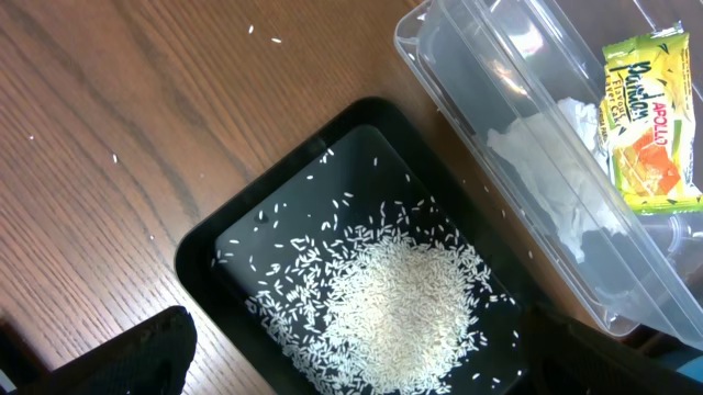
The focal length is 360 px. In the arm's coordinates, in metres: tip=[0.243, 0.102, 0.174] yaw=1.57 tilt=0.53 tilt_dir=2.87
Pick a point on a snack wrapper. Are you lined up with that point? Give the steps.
Snack wrapper: pixel (650, 121)
Spot straight below the gripper: (314, 253)
Gap right in the picture ≈ 0.237 m
Gap up in the picture ≈ 0.101 m
Picture right, in the arm's axes = (cos(yaw), sin(yaw)) = (cos(1.57), sin(1.57)) = (0.001, 1.000)
Picture up, in the arm's axes = (-sin(yaw), cos(yaw)) = (-1.000, 0.001)
Move = gap right × picture right + gap up × picture up = 0.237 × (0.001, 1.000) + 0.101 × (-1.000, 0.001) = (-0.101, 0.237) m
Goal = tip + move = (0.243, 0.102) + (-0.101, 0.237) = (0.142, 0.339) m
Distance to move = √((-0.101)² + 0.237²) = 0.258 m
Lined up (within 0.02 m)? 0.258 ≥ 0.02, so no
